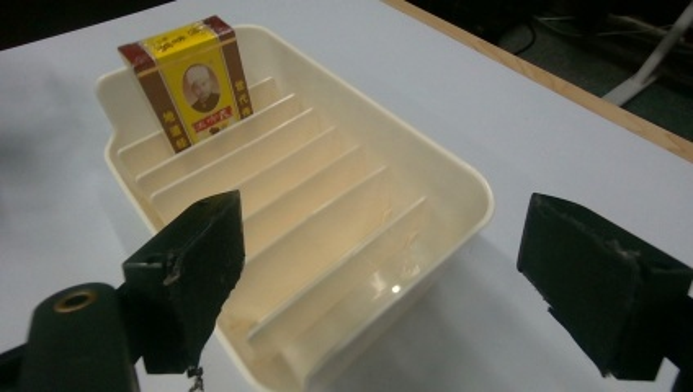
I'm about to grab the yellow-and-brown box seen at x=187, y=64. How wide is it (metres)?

0.057 m

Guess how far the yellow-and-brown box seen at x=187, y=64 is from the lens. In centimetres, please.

19.5 cm

